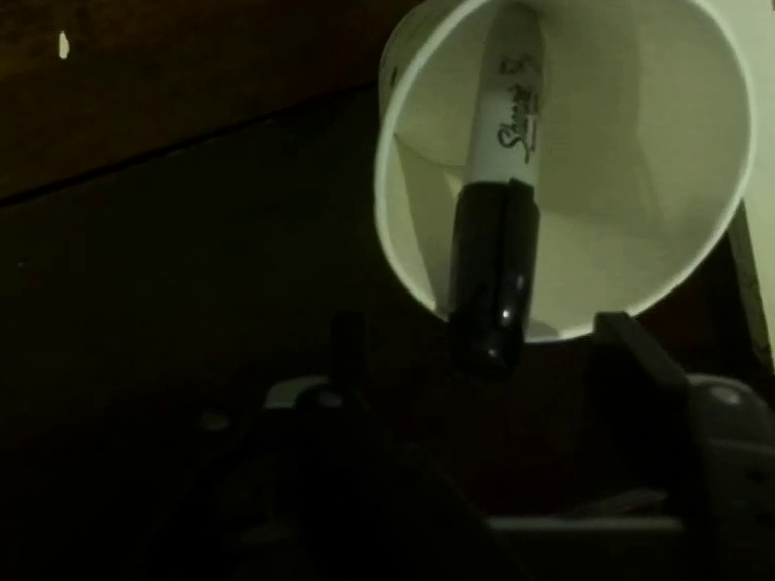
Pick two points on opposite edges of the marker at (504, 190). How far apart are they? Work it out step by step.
Physical size ≈ 1.8 cm
Edges: (464, 186), (534, 193)
Size in pixels = √((534 − 464)² + (193 − 186)²) = 70 px
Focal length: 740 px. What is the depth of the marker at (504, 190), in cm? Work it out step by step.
Distance from the camera = focal length × physical size / size in pixels = 740 × 1.8 / 70 = 19.0 cm
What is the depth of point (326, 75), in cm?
27.0
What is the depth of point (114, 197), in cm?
28.1
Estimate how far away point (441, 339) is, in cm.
31.7
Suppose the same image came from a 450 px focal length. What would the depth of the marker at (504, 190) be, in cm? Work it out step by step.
Distance from the camera = focal length × physical size / size in pixels = 450 × 1.8 / 70 = 11.6 cm
